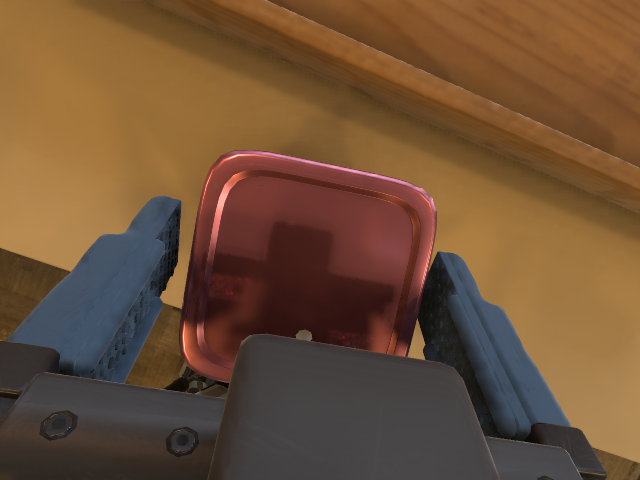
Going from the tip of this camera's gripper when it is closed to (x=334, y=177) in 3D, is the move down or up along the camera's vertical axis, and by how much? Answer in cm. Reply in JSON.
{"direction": "up", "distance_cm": 2.6}

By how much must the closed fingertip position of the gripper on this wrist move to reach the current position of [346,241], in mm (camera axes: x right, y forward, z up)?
(14, -26, 6)

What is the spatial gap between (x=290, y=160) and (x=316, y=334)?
5.7 centimetres

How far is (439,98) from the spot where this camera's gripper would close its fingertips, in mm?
105

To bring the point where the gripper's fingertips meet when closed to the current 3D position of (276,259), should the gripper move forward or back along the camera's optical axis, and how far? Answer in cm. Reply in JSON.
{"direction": "back", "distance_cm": 2.7}

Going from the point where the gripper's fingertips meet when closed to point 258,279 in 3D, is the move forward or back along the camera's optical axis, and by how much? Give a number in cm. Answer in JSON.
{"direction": "back", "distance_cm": 2.6}

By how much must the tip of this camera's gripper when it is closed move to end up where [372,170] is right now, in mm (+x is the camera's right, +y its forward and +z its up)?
(36, 87, 48)

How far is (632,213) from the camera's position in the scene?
263mm

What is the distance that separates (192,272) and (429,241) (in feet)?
0.249

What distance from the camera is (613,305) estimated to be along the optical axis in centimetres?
27.1

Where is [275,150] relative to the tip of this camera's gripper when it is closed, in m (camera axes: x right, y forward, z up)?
(-0.021, 0.081, 0.058)

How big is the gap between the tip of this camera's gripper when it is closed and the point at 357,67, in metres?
0.097

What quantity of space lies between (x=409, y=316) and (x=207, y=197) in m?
0.075

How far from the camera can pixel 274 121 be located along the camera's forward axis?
0.776ft

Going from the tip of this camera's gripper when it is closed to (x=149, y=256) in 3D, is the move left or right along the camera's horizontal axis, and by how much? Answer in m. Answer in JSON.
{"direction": "left", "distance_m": 0.042}

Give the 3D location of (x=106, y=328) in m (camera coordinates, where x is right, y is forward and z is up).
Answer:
(-0.047, 0.091, -0.019)

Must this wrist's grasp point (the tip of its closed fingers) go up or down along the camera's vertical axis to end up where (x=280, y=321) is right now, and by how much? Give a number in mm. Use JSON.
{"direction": "down", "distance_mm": 20}

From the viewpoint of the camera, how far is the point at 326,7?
222 mm

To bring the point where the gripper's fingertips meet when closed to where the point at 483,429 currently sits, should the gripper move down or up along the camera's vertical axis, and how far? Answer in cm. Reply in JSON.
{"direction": "down", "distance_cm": 4.2}

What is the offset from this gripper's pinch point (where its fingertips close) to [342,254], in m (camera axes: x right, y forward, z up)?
(0.012, -0.025, 0.002)
